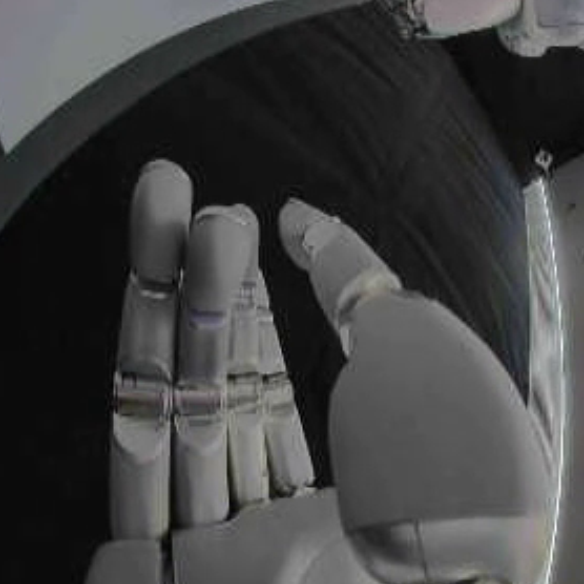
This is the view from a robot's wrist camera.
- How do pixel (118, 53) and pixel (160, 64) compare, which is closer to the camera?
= pixel (118, 53)
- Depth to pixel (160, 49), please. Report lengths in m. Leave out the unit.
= 0.223
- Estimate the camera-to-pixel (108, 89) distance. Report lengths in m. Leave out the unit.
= 0.202
